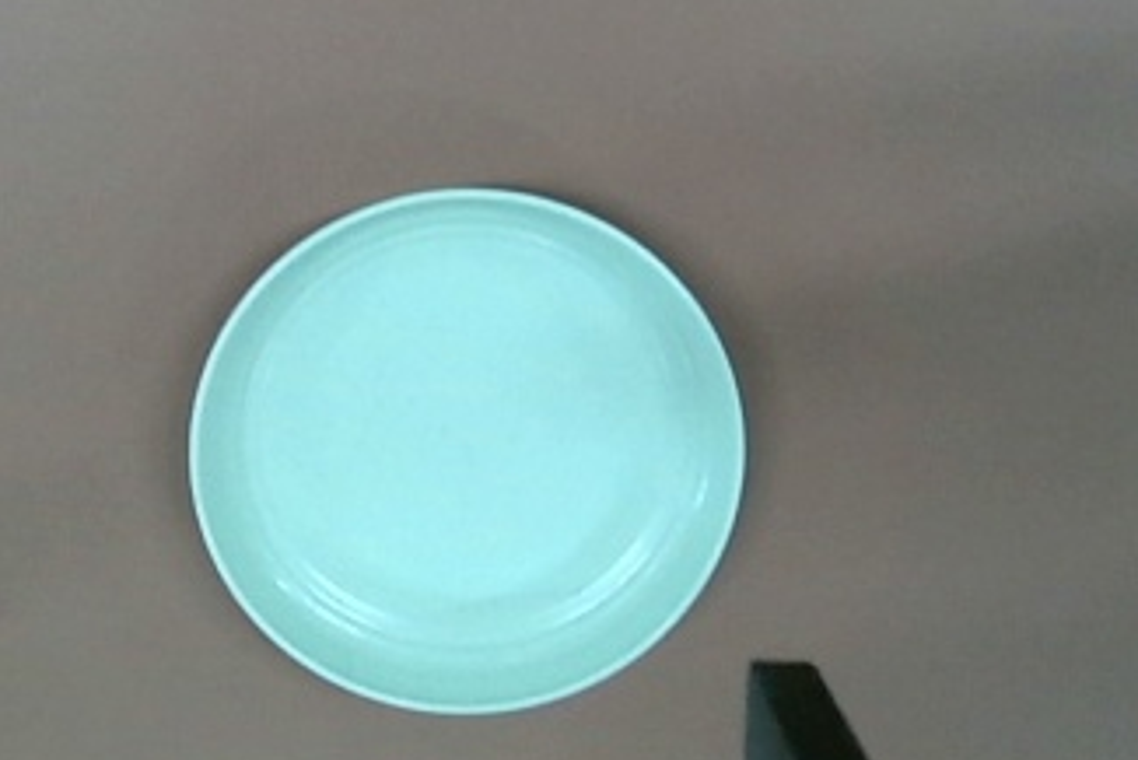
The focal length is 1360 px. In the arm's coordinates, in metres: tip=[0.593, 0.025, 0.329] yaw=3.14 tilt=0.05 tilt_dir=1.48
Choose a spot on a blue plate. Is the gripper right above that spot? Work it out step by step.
Blue plate: at (467, 418)
Where the gripper would land: (414, 218)
Gap right in the picture ≈ 0.018 m
Gap up in the picture ≈ -0.077 m
Picture right, in the arm's axes = (cos(yaw), sin(yaw)) = (cos(3.14), sin(3.14)) = (-1.000, 0.002)
Picture up, in the arm's axes = (-sin(yaw), cos(yaw)) = (-0.002, -1.000)
Move = gap right × picture right + gap up × picture up = 0.018 × (-1.000, 0.002) + (-0.077) × (-0.002, -1.000) = (-0.018, 0.077) m
Target = tip + move = (0.593, 0.025) + (-0.018, 0.077) = (0.575, 0.102) m
Length of the move = √((-0.018)² + 0.077²) = 0.079 m
Lined up (within 0.02 m)? 0.079 ≥ 0.02, so no
